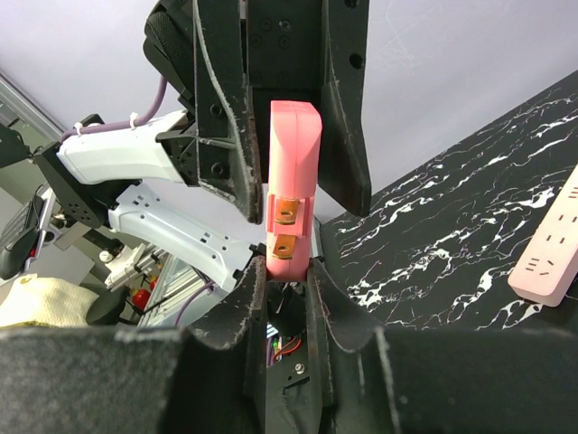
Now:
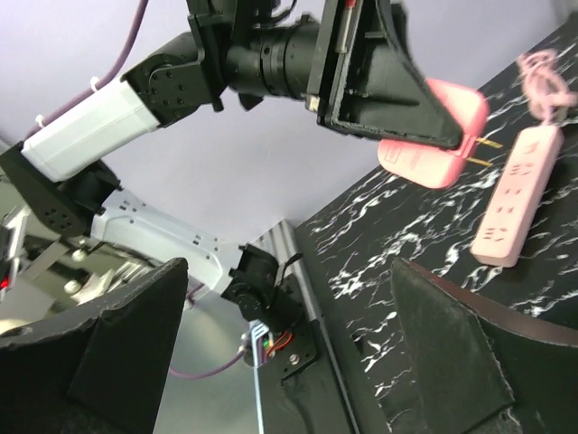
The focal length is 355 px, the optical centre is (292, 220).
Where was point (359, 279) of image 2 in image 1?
[379, 292]
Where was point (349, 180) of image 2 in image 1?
[383, 180]
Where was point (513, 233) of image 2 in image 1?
[561, 269]
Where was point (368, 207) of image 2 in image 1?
[399, 213]
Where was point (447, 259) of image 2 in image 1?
[479, 284]
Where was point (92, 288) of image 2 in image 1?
[123, 260]
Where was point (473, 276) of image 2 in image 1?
[507, 309]
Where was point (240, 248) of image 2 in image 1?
[251, 248]
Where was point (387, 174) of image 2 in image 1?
[426, 179]
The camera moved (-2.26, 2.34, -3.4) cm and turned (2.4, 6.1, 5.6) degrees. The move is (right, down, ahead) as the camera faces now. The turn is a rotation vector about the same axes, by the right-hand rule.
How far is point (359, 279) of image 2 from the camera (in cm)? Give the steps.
In image 1: (379, 292)
Lens distortion: small
Corrected for the turn = (379, 292) rotated by (-2.4, -6.1, -5.6) degrees = (348, 299)
Shift in y = 299 − 279 = 20 px
Pixels from centre = 299 − 220 = 79 px
Depth = (focal length × move down − pixels from centre × move ahead) / shift = (355 × 2.34 − 79 × (-3.4)) / 20 = (830.7 − (-268.6)) / 20 = 1099.3 / 20 = 55.0 cm
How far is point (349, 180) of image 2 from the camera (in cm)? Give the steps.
In image 1: (383, 180)
Lens distortion: small
Corrected for the turn = (383, 180) rotated by (-2.4, -6.1, -5.6) degrees = (340, 189)
Shift in x = 340 − 349 = -9 px, too small to triangulate
Depth ≈ 78.5 cm
